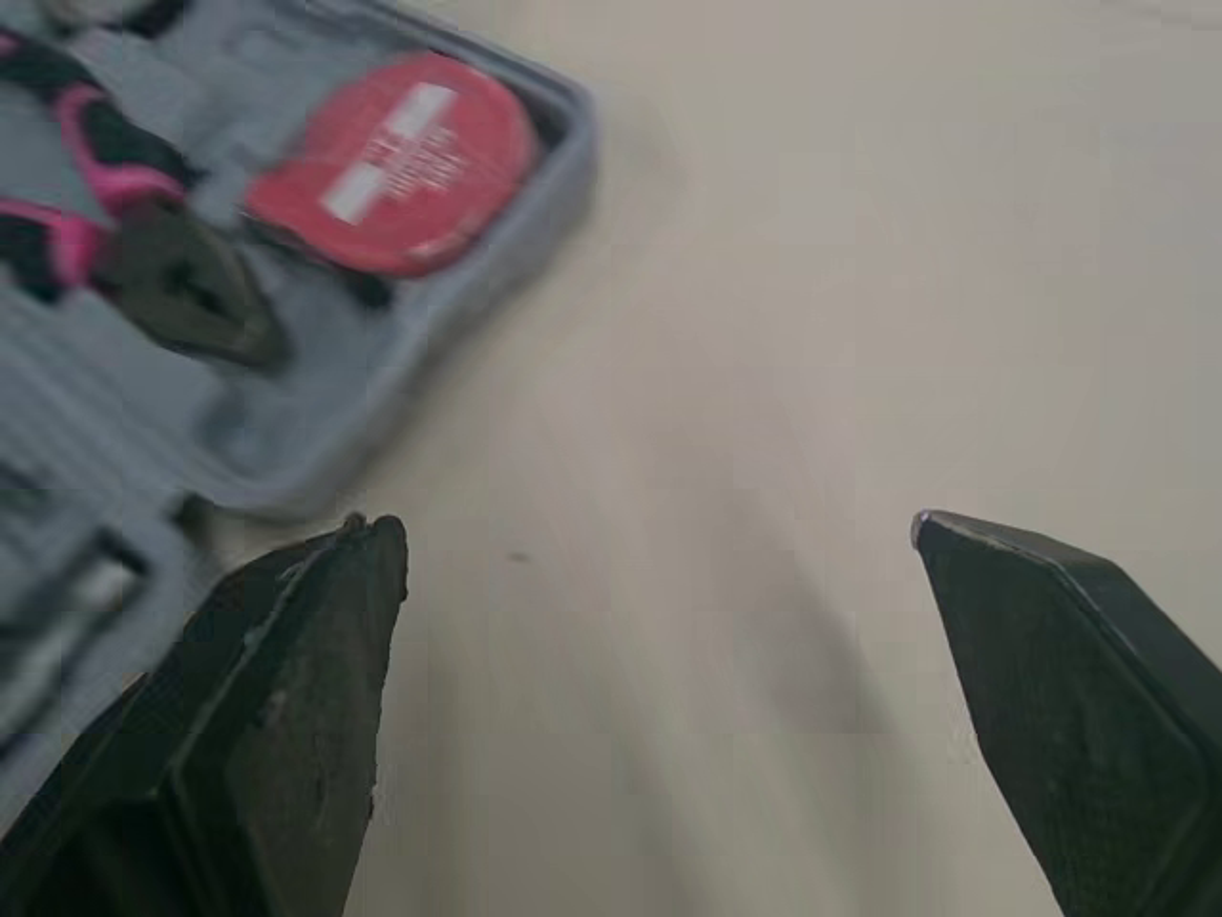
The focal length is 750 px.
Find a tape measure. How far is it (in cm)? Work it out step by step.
Location: (394, 165)
Edges: (321, 258), (484, 75)
Size in the image = sqrt((484 - 321)^2 + (258 - 75)^2) = 245 px
Actual size: about 5.9 cm
Distance from the camera = focal length * actual size / size in the image = 750 * 5.9 / 245 = 18.1 cm
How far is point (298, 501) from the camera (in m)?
0.15
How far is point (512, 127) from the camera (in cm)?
16.9
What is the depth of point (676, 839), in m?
0.12
